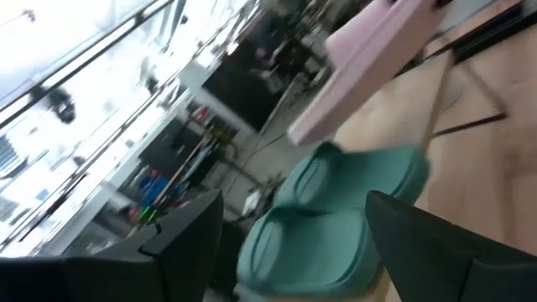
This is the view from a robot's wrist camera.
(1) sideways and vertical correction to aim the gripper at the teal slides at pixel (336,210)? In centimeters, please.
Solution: 6.4 right, 11.2 down
